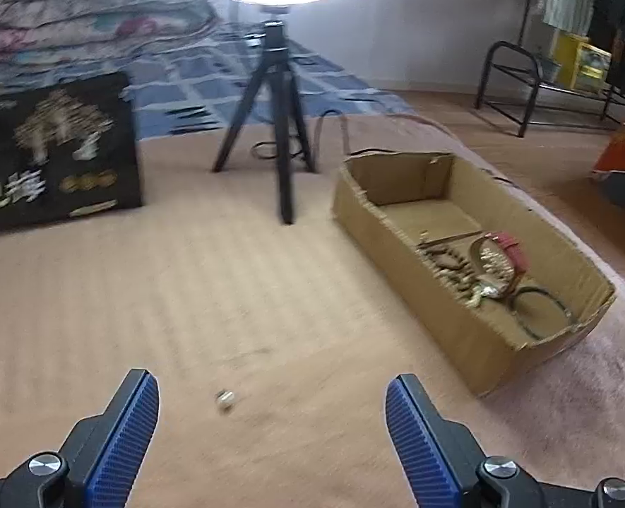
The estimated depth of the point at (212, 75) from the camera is 0.871 m.
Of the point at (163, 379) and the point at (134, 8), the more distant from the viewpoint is the point at (134, 8).
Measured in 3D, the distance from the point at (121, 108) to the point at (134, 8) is 0.775 m.
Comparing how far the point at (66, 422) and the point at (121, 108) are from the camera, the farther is the point at (121, 108).
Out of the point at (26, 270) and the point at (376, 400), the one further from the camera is the point at (26, 270).
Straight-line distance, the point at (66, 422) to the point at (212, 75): 0.809 m.
